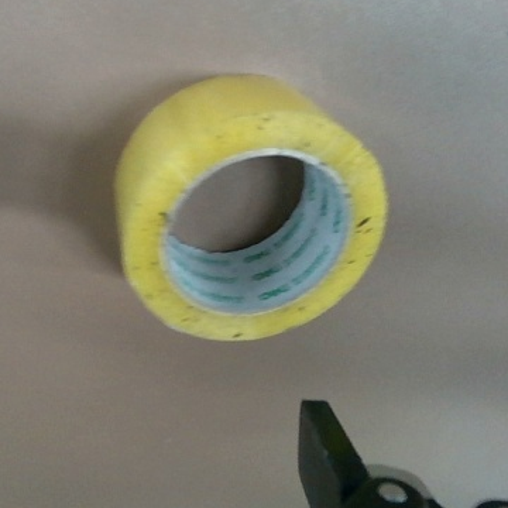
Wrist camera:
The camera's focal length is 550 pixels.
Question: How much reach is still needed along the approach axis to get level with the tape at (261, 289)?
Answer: Estimated 97 mm.

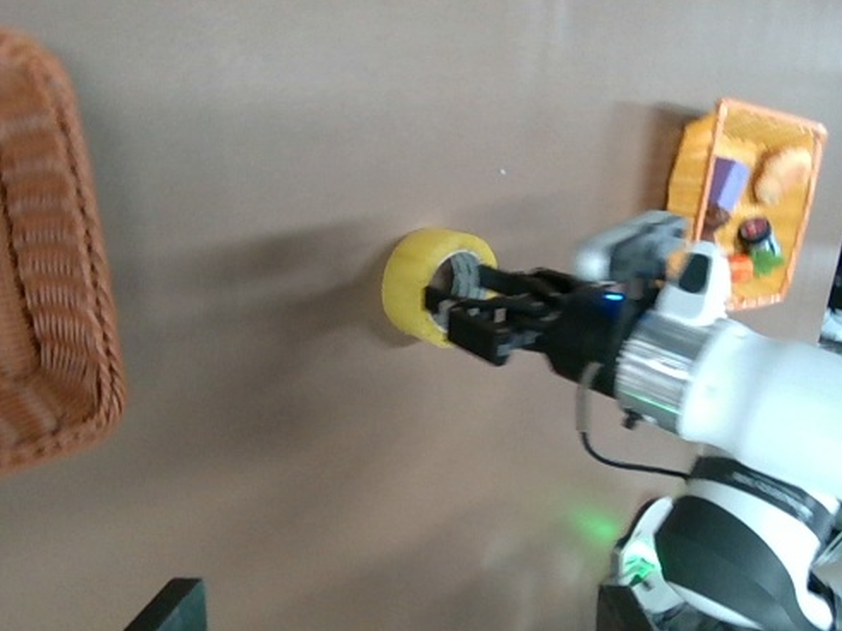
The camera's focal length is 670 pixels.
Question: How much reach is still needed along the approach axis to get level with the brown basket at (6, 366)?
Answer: Estimated 274 mm.

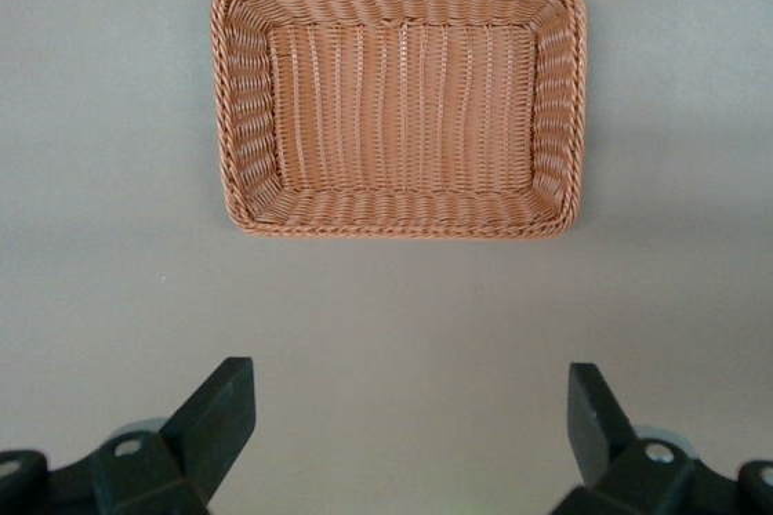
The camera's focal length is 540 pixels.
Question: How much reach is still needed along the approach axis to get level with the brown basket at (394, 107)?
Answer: Estimated 407 mm.

